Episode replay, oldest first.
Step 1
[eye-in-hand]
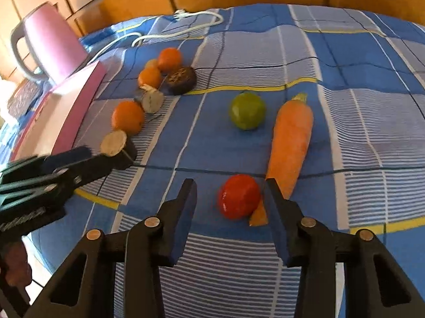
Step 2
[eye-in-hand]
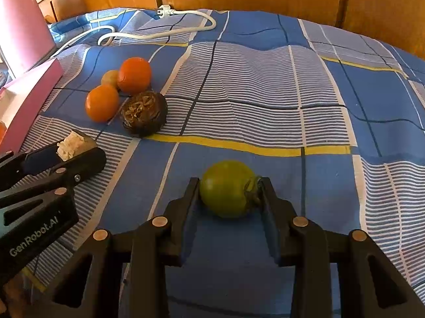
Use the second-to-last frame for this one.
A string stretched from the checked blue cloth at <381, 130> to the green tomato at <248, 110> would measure 12.7 cm.
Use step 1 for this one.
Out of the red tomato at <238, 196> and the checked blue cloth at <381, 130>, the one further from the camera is the checked blue cloth.
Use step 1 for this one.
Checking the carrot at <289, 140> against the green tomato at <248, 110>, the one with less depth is the carrot.
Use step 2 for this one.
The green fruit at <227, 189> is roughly 3.1 cm across.
